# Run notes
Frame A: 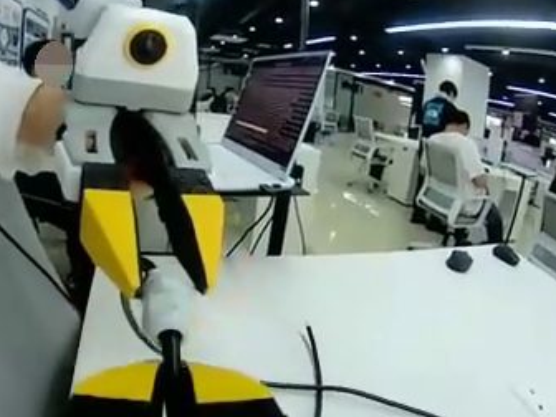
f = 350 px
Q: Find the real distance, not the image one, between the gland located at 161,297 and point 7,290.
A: 26.2 cm.
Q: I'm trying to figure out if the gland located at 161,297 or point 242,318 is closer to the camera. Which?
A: The gland located at 161,297.
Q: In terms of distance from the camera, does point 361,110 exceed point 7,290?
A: Yep.
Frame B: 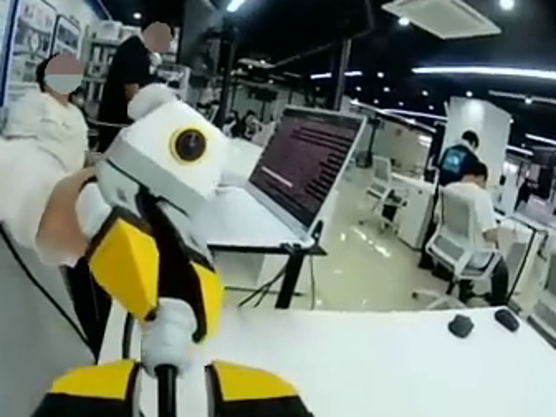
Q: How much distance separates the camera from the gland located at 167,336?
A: 11.3 cm.
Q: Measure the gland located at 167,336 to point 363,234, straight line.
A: 446.5 cm.
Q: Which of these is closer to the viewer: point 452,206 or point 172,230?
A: Point 172,230.
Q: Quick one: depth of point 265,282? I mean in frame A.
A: 58.5 cm.
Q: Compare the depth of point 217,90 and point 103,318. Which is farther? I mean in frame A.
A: Point 217,90.
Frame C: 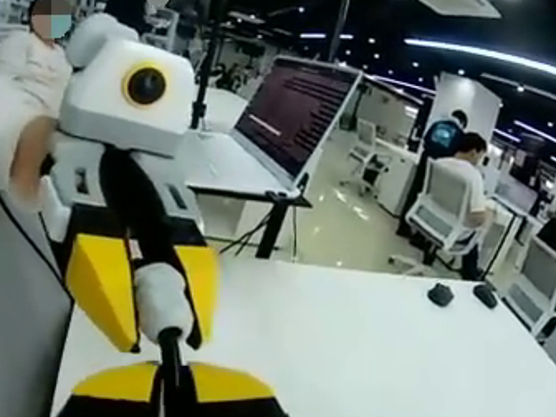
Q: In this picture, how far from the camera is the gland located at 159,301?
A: 12.6 cm.
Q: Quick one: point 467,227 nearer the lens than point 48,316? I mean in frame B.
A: Nope.
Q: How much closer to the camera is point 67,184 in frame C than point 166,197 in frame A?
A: 2.7 cm.
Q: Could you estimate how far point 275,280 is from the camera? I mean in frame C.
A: 63.4 cm.
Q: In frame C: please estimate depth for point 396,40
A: 538.5 cm.
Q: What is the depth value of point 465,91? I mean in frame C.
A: 556.5 cm.
